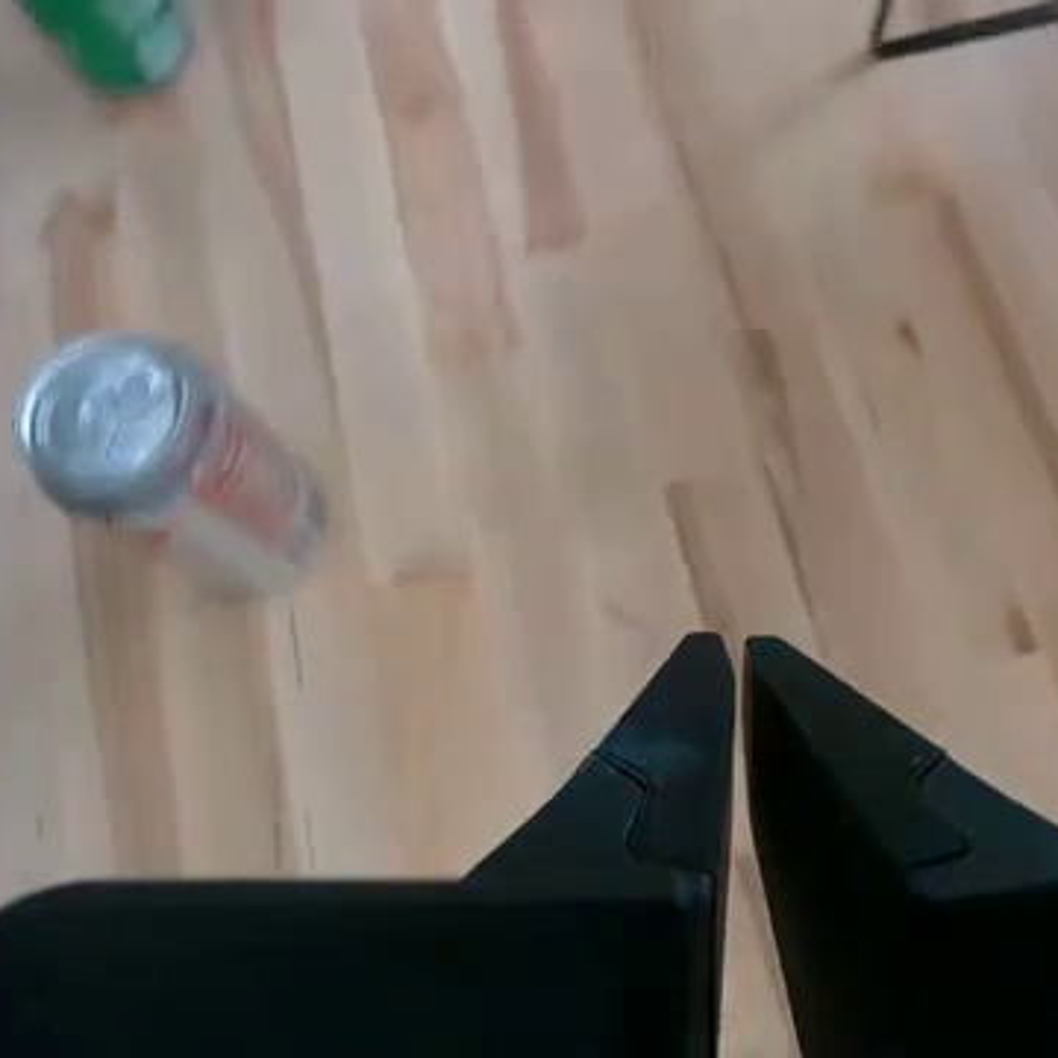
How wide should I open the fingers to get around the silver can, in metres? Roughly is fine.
0.06
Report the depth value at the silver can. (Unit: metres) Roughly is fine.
0.30
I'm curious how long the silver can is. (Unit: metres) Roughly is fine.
0.12
